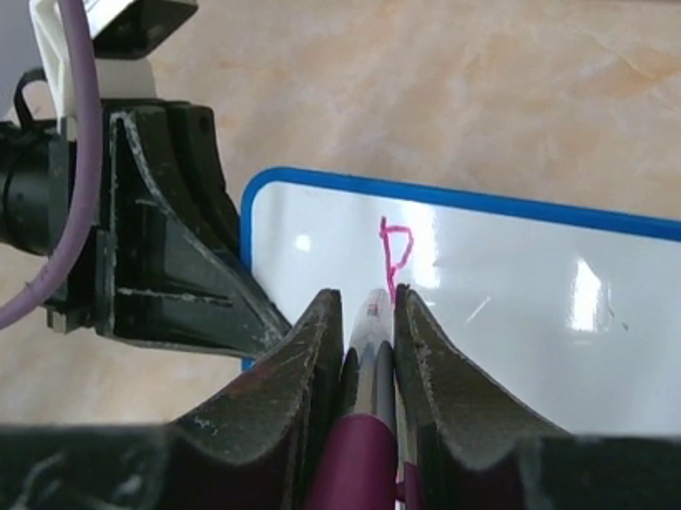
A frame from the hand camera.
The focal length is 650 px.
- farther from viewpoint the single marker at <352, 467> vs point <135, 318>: point <135, 318>
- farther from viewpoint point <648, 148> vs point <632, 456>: point <648, 148>
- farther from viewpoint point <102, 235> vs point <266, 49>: point <266, 49>
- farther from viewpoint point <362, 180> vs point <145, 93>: point <145, 93>
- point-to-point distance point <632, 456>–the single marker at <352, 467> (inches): 2
